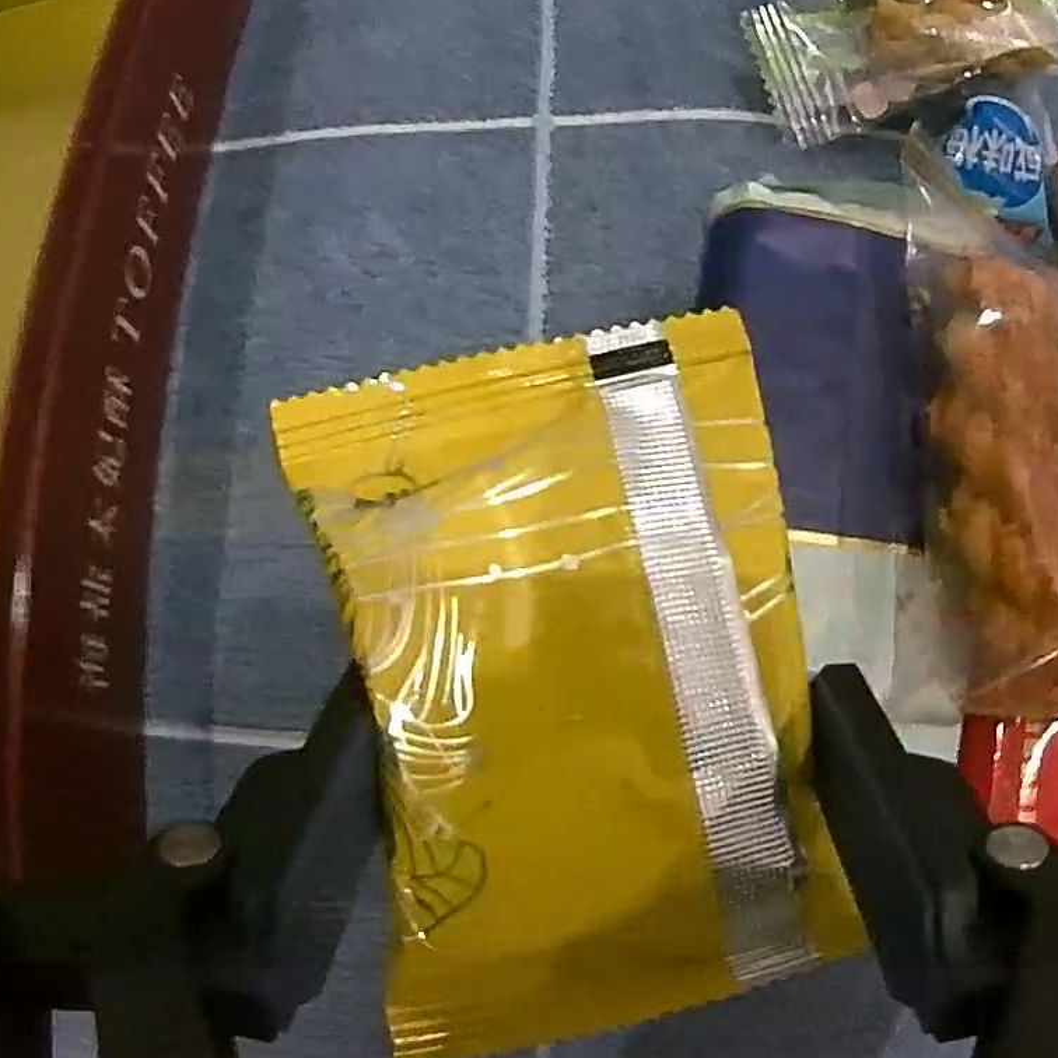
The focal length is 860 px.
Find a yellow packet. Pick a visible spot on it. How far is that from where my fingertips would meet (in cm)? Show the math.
Where the fingertips would meet: pixel (600, 669), depth ≈ 13.1 cm
Yellow packet: pixel (575, 671), depth ≈ 10.1 cm
Ahead = object depth - fingertip depth = 10.1 - 13.1 = -3.0 cm
Right of the fingertips ≈ -0.3 cm
Down from the fingertips ≈ -0.8 cm
Total distance = √(ahead² + right² + down²) = √((-3.0)² + (-0.3)² + (-0.8)²) = 3.1 cm
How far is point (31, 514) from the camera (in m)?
0.107
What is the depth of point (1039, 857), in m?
0.069
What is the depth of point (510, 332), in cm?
16.2
